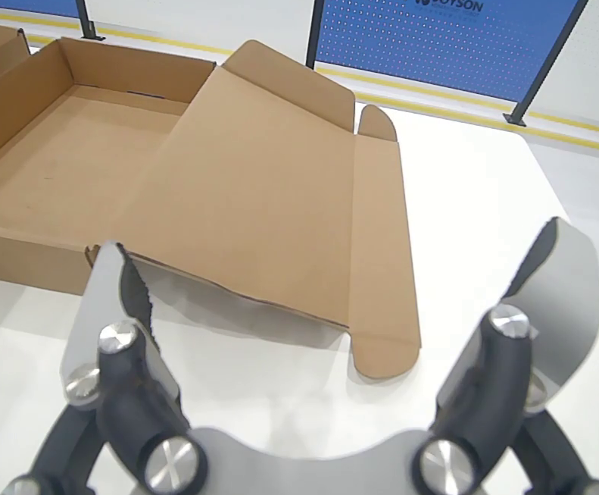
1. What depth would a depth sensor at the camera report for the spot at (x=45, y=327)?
0.284 m
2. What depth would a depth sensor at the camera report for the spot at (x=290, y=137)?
0.428 m
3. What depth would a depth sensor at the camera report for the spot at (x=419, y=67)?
2.236 m
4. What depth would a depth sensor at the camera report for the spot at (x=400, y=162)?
0.473 m
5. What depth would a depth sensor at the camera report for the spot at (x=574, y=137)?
2.251 m
